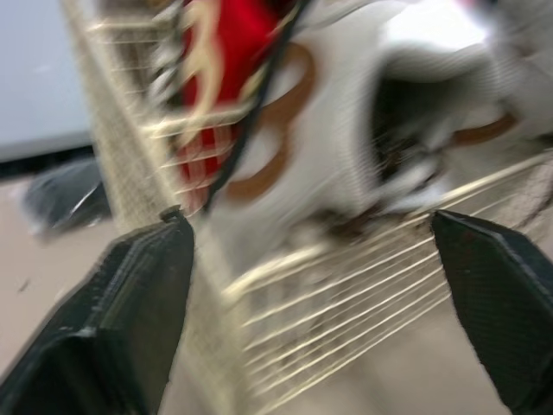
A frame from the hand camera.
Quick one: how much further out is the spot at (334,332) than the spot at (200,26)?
Approx. 2.8 cm
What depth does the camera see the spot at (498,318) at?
Approx. 7.1 cm
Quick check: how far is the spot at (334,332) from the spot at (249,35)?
Approx. 15.1 cm
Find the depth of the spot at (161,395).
Approx. 7.0 cm
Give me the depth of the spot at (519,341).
Approx. 6.5 cm
